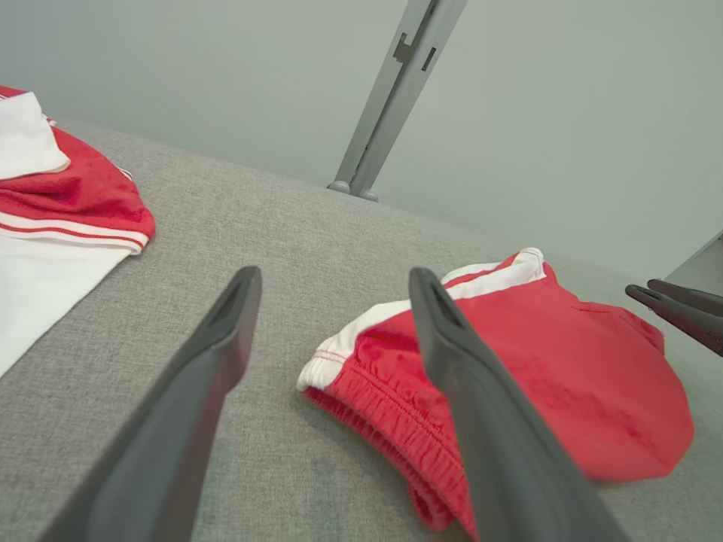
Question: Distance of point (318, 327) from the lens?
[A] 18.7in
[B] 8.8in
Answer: [B] 8.8in

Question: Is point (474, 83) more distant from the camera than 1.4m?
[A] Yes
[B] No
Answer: [B] No

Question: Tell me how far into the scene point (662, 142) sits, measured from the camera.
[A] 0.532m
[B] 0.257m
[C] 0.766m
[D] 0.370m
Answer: [C] 0.766m

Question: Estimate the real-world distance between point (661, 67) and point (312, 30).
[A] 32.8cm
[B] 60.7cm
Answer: [B] 60.7cm

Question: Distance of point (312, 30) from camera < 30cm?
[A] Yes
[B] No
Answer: [B] No

